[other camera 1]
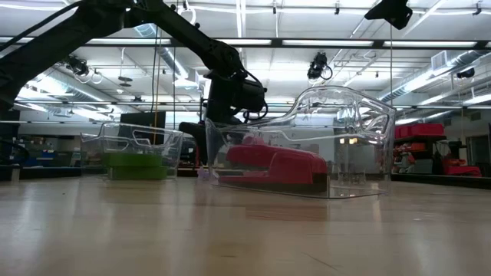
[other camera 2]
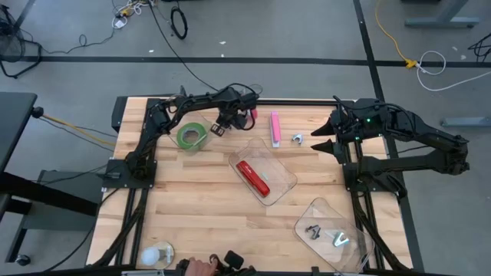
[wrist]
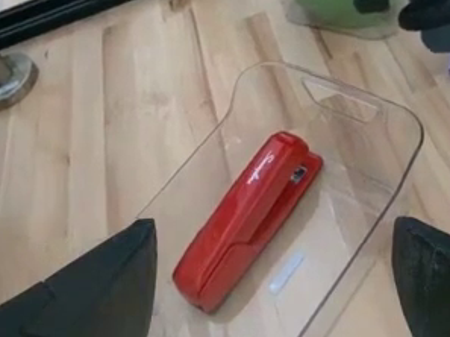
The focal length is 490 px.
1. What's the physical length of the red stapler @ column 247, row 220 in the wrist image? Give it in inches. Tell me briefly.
6.7 inches.
